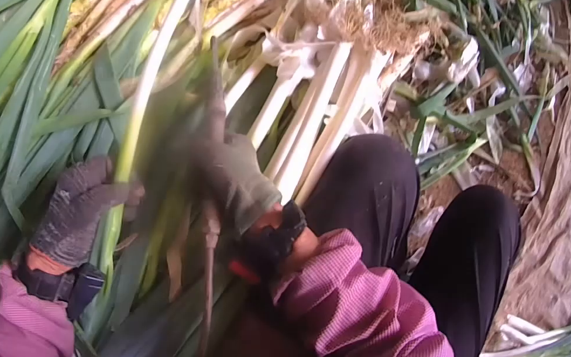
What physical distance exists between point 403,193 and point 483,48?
653 millimetres

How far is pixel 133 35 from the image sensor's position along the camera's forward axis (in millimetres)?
421

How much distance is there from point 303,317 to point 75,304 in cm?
25.1

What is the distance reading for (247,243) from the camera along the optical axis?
0.36 m

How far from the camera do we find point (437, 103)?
80.3 cm

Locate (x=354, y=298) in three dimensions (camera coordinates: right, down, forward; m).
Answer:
(0.071, 0.116, 0.328)

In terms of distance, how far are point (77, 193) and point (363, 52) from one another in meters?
0.41

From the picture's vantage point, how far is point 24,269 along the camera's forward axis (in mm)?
294

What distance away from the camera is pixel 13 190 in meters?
0.35

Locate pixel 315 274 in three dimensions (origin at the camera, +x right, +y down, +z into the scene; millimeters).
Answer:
(30, 88, 320)

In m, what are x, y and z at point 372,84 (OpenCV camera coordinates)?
(0.123, -0.121, 0.471)

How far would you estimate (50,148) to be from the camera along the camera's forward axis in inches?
15.18

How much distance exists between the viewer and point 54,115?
1.292 ft

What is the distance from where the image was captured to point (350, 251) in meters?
0.33

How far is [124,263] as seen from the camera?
0.45m
